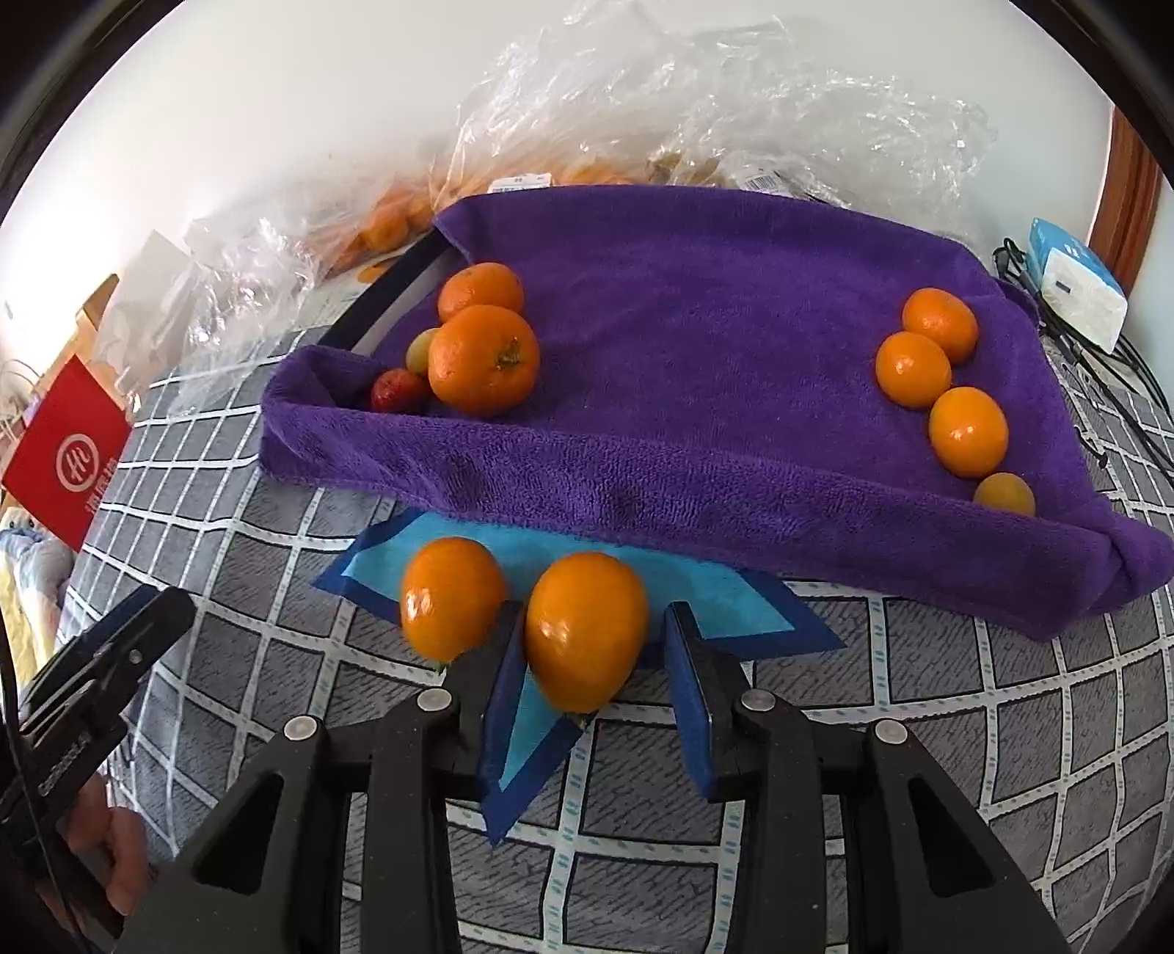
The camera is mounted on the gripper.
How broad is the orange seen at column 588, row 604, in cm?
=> 2.9 cm.
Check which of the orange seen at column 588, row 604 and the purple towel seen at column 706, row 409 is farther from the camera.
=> The purple towel.
